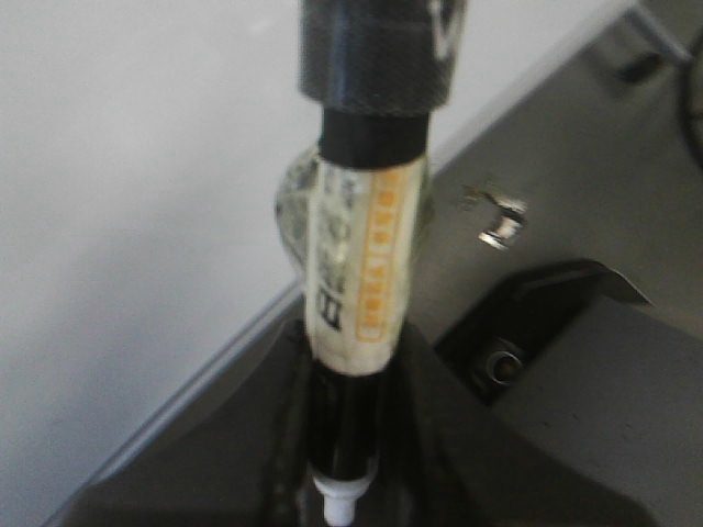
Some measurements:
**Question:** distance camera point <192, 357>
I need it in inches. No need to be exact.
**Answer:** 13 in.

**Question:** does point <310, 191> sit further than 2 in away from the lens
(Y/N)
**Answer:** Y.

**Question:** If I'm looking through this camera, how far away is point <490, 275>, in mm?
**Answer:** 1003 mm.

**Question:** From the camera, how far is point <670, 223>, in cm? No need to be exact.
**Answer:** 102 cm.

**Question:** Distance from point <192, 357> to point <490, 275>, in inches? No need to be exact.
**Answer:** 30 in.

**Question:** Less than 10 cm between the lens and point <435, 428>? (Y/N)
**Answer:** Y.

